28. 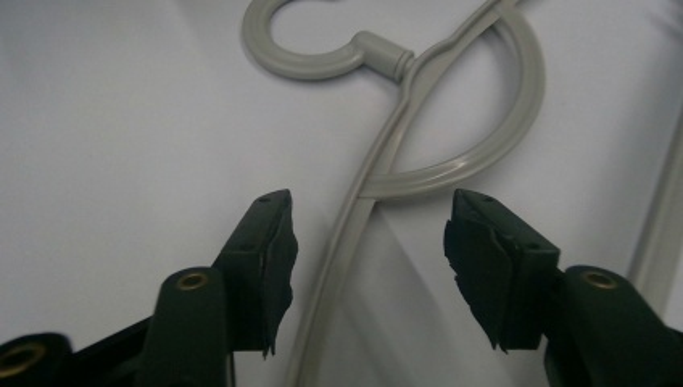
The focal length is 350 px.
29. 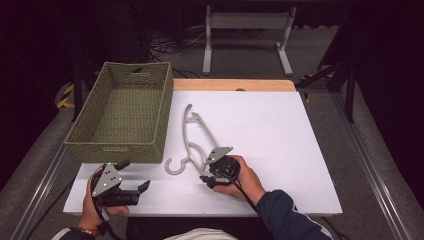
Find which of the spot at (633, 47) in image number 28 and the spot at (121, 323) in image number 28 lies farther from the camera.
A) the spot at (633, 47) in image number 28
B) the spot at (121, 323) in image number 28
A
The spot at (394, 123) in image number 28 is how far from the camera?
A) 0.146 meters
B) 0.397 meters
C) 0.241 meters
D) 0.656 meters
A
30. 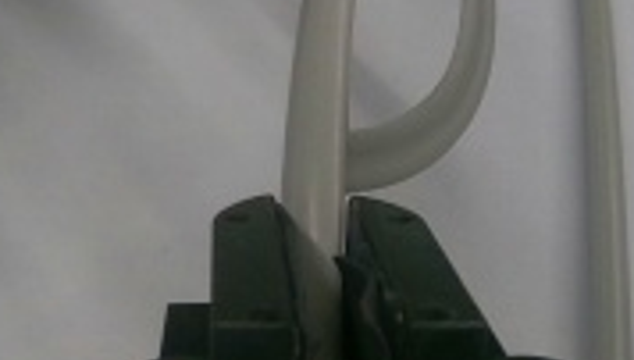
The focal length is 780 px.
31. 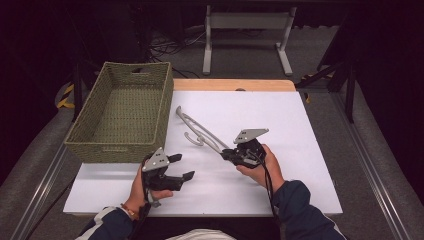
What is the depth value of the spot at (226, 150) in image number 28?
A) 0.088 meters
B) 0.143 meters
B
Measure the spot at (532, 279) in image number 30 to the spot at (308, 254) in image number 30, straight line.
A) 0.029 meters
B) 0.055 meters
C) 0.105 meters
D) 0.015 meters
C
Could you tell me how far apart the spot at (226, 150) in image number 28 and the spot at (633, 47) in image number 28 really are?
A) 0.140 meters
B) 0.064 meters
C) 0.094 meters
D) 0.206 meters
D
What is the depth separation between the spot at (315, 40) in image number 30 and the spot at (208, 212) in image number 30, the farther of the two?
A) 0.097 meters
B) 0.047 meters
A
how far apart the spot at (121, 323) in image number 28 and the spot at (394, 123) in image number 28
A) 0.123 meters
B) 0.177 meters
A
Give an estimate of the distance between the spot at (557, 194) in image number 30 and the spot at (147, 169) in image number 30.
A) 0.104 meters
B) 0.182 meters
A
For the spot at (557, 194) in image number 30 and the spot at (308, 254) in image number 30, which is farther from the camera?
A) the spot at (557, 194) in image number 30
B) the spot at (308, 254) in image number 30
A
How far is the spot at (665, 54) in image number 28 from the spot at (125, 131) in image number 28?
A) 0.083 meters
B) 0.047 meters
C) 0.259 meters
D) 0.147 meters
C
